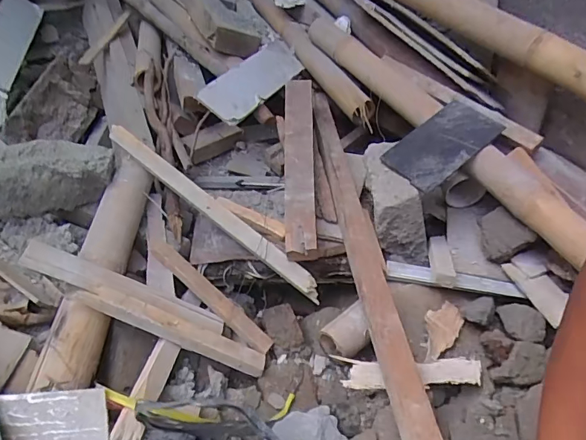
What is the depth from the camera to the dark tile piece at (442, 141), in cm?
76.4
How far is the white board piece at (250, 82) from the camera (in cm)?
99.7
